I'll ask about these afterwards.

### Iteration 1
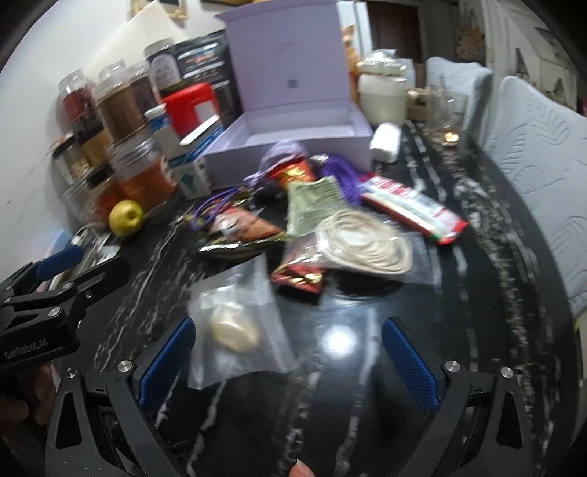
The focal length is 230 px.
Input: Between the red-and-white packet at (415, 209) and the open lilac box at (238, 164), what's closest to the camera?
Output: the red-and-white packet
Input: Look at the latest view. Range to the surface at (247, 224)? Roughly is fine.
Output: 185 mm

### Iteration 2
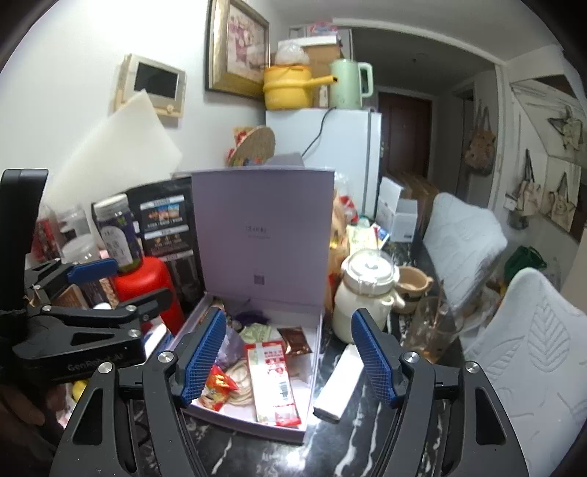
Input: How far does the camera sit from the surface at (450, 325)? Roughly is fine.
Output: 271 mm
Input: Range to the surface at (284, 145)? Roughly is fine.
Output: 931 mm
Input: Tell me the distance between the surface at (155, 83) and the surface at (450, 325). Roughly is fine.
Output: 811 mm
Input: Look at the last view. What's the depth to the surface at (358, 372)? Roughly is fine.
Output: 303 mm
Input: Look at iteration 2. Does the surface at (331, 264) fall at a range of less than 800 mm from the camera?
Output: yes
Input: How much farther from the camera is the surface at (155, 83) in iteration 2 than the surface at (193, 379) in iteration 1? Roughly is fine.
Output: 240 mm
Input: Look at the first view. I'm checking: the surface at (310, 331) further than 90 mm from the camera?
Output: yes
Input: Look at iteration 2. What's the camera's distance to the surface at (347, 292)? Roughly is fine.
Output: 332 mm
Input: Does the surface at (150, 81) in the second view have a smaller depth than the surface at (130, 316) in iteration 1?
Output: no
